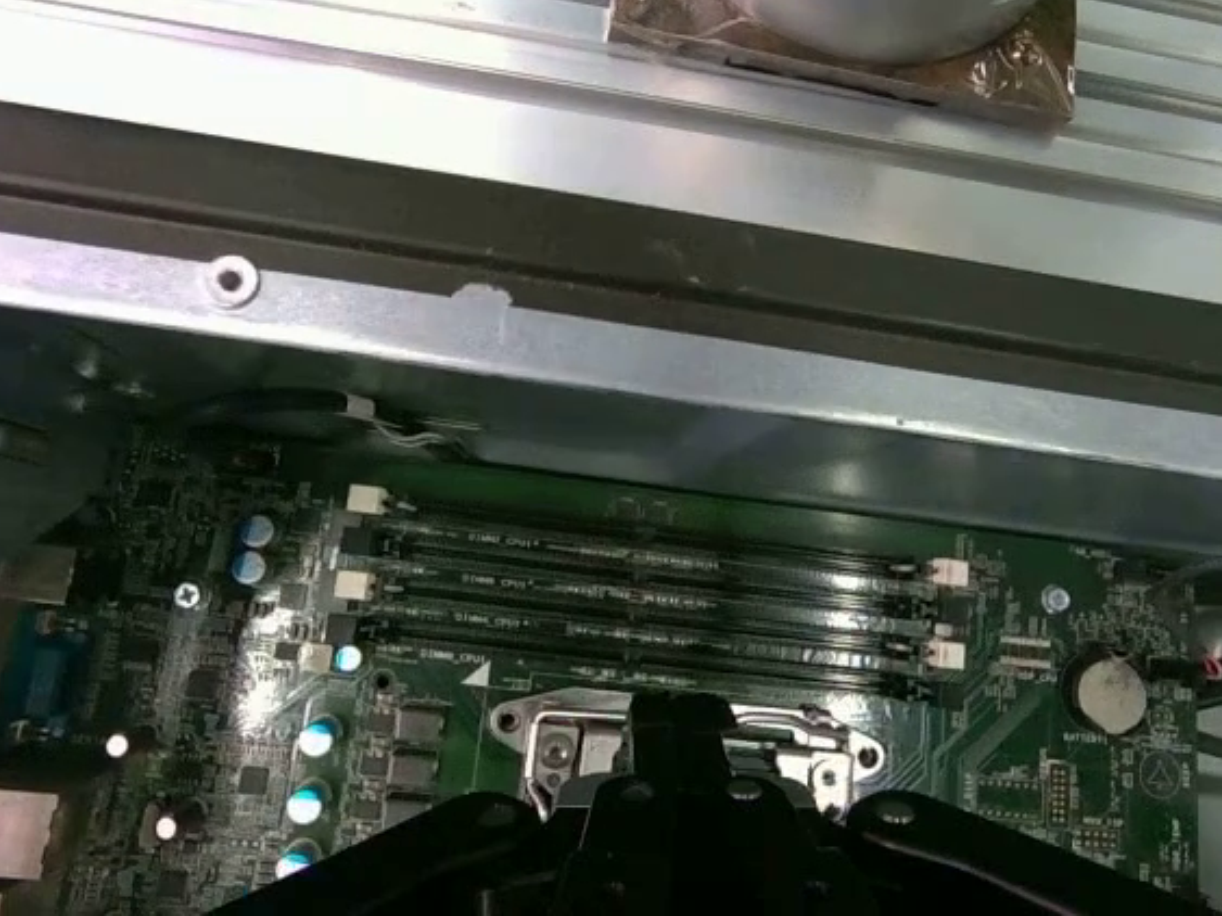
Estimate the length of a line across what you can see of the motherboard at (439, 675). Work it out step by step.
Real size: about 29.7 cm
Opposite edges: (9, 675), (1177, 675)
Apparent size = 1177 - 9 = 1168 px
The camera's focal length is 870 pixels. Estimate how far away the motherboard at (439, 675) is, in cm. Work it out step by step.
Depth = focal length * real size / apparent size = 870 * 29.7 / 1168 = 22.1 cm
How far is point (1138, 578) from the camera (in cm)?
24.4
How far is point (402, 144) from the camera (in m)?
0.26
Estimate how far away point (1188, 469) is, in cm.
8.8
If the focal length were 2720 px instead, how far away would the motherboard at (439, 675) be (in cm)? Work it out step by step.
Depth = focal length * real size / apparent size = 2720 * 29.7 / 1168 = 69.2 cm
